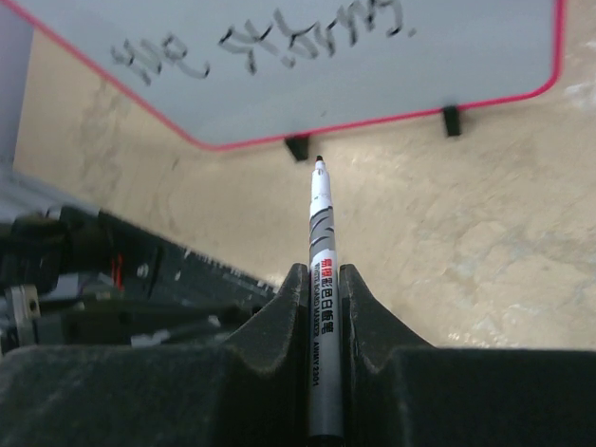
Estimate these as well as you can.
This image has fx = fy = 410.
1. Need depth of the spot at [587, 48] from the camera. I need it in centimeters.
30.2 cm
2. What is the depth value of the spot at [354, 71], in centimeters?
31.1 cm
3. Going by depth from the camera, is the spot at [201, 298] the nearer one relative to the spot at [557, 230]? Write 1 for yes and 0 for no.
0
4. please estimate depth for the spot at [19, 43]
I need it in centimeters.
66.6 cm
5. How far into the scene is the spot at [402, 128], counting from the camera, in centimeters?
37.6 cm
